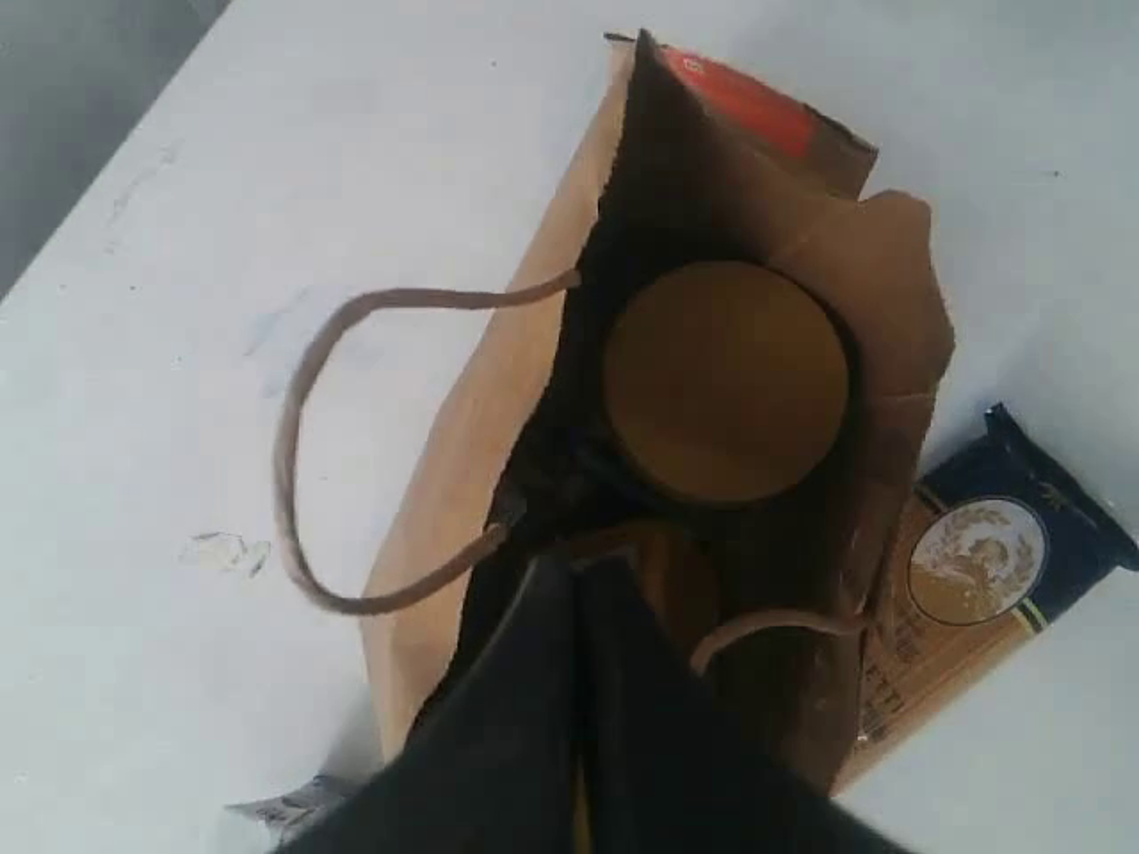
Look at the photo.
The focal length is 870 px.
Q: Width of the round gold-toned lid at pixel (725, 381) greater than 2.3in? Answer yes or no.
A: Yes
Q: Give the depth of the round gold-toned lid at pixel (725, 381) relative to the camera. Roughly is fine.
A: About 13in.
